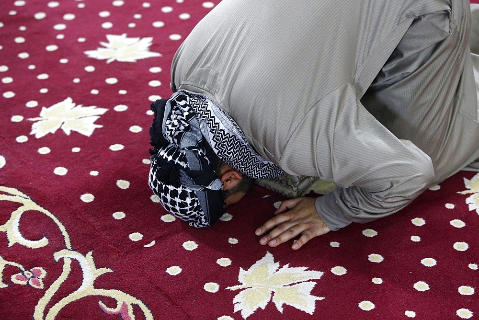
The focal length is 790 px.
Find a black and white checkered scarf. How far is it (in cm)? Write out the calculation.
Location: (190, 157)
Edges: (185, 91), (210, 224)
Size in the image = √((210 − 185)² + (224 − 91)²) = 135 px
True size ≈ 30.4 cm
Distance from the camera = focal length × true size ÷ size in the image = 790 × 30.4 ÷ 135 = 177.9 cm
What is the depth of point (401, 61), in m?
1.829
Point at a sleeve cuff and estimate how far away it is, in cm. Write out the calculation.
Location: (331, 212)
Edges: (320, 196), (341, 227)
Size in the image = √((341 − 320)² + (227 − 196)²) = 37 px
True size ≈ 8.9 cm
Distance from the camera = focal length × true size ÷ size in the image = 790 × 8.9 ÷ 37 = 190.0 cm
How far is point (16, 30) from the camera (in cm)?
280.5
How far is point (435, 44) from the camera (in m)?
1.805
